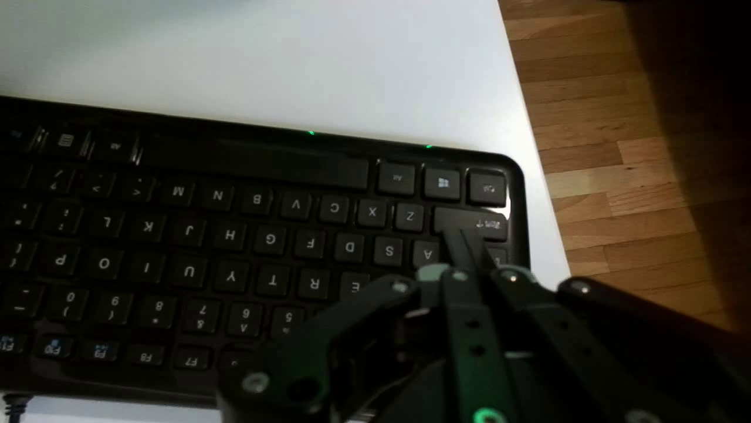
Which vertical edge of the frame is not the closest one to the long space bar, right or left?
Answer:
Right.
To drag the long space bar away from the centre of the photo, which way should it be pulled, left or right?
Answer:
Left.
